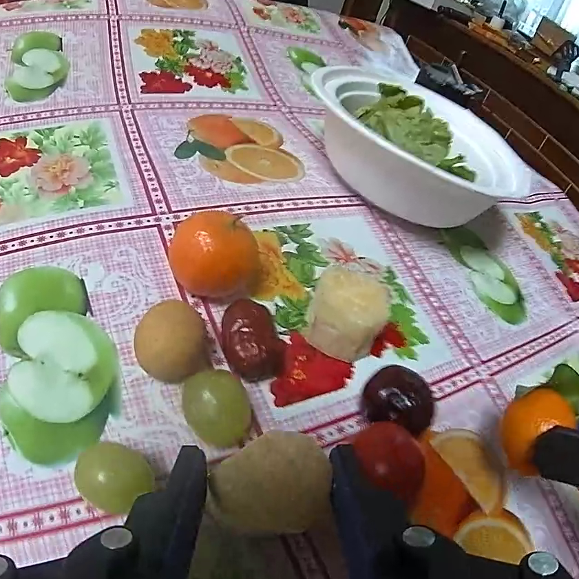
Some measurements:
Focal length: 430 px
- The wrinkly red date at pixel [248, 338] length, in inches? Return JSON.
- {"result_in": 1.3}
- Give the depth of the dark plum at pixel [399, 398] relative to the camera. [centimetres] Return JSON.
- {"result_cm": 14.8}
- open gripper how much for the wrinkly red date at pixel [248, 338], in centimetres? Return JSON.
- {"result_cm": 2.2}
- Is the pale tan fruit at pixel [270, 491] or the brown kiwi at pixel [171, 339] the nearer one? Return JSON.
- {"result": "pale tan fruit"}
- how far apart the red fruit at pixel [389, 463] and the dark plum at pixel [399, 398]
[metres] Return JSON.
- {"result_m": 0.032}
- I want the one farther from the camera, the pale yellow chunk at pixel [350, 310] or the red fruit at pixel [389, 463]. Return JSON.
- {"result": "pale yellow chunk"}
